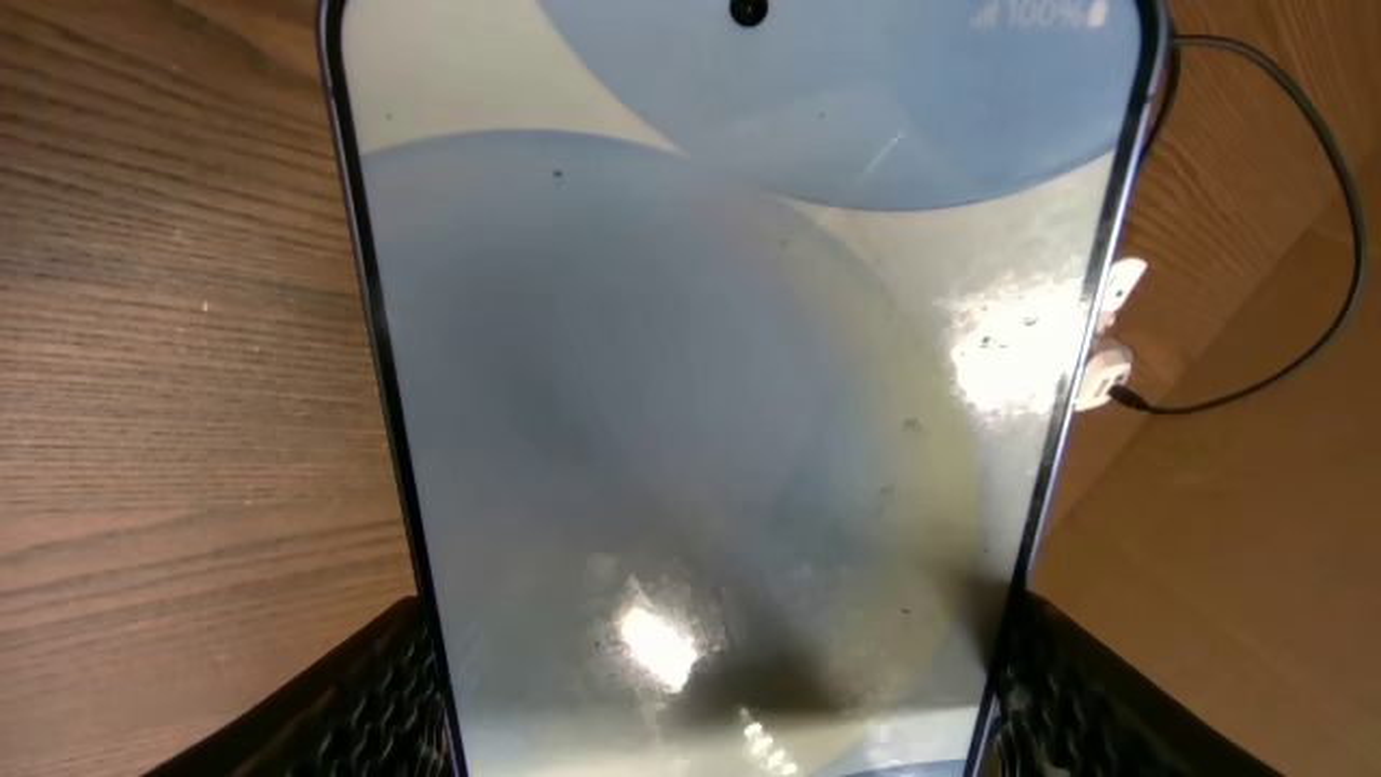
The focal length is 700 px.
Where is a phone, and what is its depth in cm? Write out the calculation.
Pixel: (736, 216)
Edges: (380, 388), (1069, 388)
Size in the image = 1069 - 380 = 689 px
Actual size ≈ 7.5 cm
Depth = focal length · actual size / size in the image = 700 · 7.5 / 689 = 7.6 cm
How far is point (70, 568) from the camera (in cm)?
22.9
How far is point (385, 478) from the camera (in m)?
0.276
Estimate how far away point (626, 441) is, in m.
0.079
